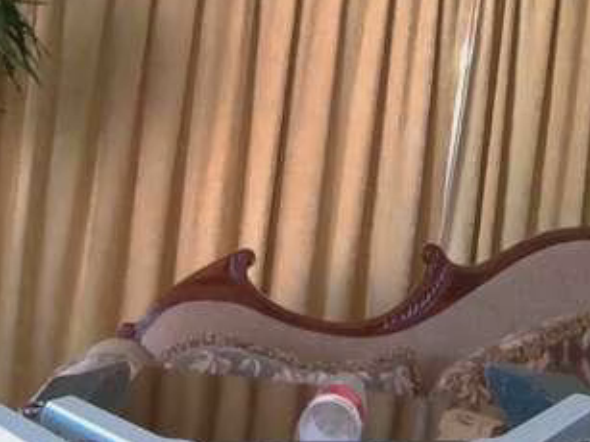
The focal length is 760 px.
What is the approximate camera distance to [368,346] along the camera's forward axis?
7.221 ft

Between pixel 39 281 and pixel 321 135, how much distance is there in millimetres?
1181

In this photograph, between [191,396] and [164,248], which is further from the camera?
[164,248]

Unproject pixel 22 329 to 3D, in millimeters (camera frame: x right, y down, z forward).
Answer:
(-1010, 401, 2776)

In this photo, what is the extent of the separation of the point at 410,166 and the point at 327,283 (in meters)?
0.531

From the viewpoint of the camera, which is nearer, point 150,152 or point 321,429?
point 321,429

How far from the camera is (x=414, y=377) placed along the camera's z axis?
2088 millimetres

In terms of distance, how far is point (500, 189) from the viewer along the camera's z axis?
2.891m

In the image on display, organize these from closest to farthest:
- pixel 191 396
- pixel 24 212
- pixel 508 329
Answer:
pixel 191 396 < pixel 508 329 < pixel 24 212

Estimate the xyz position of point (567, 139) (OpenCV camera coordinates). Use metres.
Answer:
(1.032, -0.311, 2.889)

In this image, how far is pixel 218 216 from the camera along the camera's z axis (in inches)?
109.95

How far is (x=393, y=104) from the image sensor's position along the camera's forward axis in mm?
2813

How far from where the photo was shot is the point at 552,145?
288.7cm

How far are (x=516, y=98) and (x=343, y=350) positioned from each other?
1280 mm

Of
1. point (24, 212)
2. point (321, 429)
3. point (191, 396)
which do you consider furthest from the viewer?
point (24, 212)

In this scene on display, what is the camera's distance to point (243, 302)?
2.263 m

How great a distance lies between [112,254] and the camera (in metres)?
2.827

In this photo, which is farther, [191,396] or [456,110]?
[456,110]

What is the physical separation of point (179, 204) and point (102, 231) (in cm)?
30.2

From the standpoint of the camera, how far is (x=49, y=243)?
2.789 meters

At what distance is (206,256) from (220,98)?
1.920ft

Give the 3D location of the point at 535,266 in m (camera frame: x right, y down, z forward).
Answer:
(0.719, 0.134, 2.298)

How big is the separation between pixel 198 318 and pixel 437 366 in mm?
694
